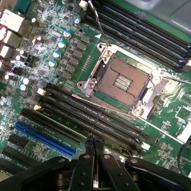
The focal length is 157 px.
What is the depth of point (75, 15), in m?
0.200
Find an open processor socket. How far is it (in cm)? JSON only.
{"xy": [121, 81], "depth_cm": 20.5}
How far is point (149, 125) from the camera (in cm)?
20.9
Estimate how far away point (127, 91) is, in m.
0.205
